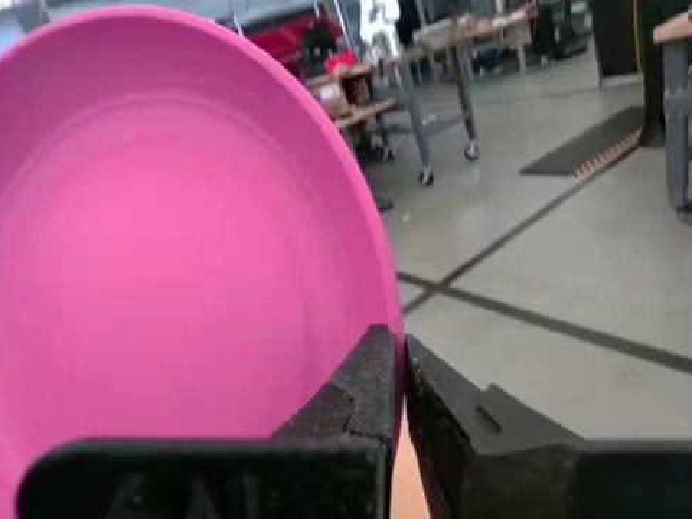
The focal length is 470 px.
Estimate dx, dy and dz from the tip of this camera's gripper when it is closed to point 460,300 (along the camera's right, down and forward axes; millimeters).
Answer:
(500, 164, 1972)

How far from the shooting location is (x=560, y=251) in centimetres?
218.1

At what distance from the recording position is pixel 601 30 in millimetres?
3769

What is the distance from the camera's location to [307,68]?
13.569 ft

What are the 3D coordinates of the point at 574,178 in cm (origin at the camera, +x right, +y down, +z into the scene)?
(136.6, -48.7, 278.9)

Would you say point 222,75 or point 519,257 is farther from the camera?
point 519,257

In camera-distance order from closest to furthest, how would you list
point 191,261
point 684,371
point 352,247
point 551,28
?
point 352,247, point 191,261, point 684,371, point 551,28

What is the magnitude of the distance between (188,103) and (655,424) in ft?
5.146

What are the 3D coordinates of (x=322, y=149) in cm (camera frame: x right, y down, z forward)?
(-0.6, -2.9, 12.4)

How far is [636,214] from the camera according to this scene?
226.6 cm

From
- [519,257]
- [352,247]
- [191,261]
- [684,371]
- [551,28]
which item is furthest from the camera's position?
[551,28]

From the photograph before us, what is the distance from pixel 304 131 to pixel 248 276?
47mm

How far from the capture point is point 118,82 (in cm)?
14.6

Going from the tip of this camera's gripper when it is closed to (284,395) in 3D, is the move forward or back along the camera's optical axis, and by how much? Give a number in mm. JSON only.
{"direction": "forward", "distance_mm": 29}

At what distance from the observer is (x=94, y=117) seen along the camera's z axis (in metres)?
0.152

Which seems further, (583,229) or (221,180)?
(583,229)

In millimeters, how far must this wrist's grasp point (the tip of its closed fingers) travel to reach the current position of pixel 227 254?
62

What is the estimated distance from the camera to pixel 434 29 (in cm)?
342.7

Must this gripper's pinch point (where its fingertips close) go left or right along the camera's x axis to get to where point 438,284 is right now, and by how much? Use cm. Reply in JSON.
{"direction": "right", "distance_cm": 43.6}

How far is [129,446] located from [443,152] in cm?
409.0

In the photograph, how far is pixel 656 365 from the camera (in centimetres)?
147.1

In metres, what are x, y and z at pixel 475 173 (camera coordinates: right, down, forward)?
(0.914, -0.608, 3.313)

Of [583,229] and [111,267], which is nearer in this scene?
[111,267]

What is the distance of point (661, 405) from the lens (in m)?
1.347

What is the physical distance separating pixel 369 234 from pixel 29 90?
122mm

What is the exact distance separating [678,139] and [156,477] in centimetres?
254.1

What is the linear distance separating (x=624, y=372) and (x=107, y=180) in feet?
5.541
